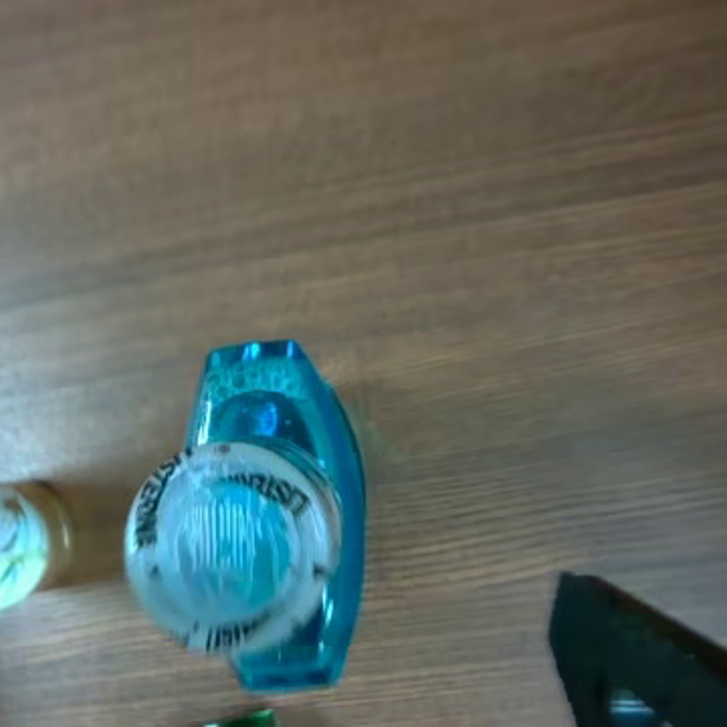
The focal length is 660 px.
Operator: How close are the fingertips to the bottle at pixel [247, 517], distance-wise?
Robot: 0.013 m.
